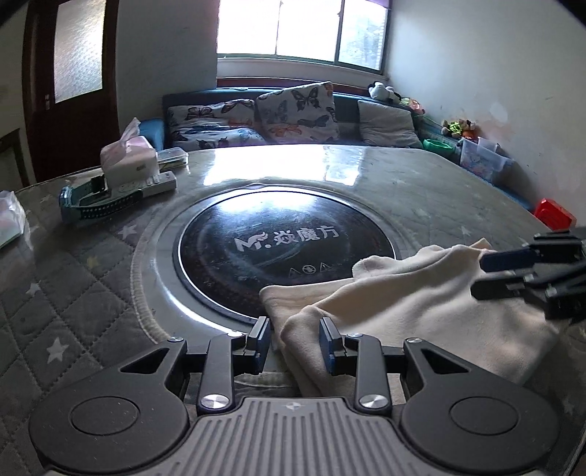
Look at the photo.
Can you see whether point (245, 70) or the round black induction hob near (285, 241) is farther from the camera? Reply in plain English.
In terms of distance to the camera, between point (245, 70) and the round black induction hob near (285, 241) the larger belongs to point (245, 70).

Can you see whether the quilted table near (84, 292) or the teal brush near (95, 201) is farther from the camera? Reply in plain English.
In terms of distance to the camera, between the quilted table near (84, 292) and the teal brush near (95, 201) the larger belongs to the teal brush.

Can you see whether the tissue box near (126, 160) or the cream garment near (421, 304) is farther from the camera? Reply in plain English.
In terms of distance to the camera, between the tissue box near (126, 160) and the cream garment near (421, 304) the larger belongs to the tissue box.

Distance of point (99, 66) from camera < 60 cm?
no

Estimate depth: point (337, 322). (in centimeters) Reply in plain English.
The camera sees point (337, 322) at a depth of 18.4 cm.

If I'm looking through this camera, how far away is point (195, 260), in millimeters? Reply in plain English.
The distance between the lens and point (195, 260) is 248 mm.

